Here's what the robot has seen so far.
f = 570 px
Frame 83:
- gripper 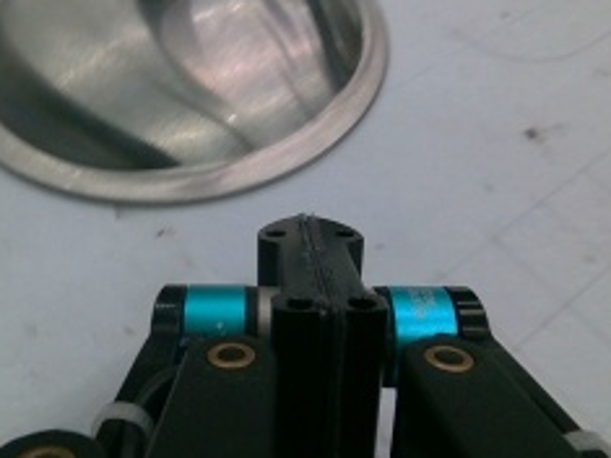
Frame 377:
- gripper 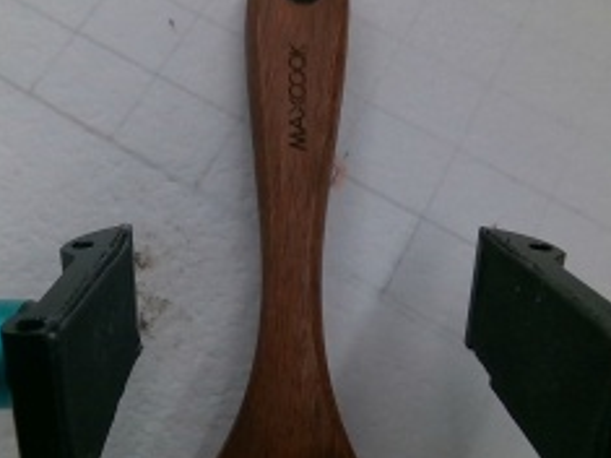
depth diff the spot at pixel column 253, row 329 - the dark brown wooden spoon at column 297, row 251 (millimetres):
21
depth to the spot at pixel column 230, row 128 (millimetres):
133
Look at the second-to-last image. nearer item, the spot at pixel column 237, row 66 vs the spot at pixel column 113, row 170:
spot at pixel column 113, row 170
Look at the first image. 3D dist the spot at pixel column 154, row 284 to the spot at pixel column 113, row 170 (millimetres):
37
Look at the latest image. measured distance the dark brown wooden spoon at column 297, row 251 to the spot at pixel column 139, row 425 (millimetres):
50
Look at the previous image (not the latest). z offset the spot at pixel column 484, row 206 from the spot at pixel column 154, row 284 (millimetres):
23
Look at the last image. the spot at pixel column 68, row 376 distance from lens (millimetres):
65
